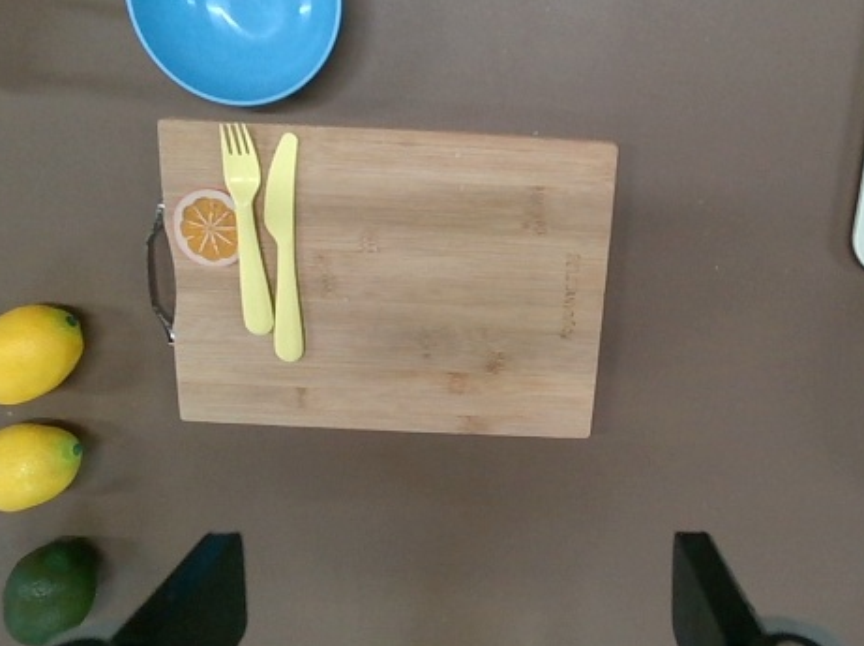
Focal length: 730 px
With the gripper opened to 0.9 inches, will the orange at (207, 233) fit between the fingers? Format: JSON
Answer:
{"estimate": false}
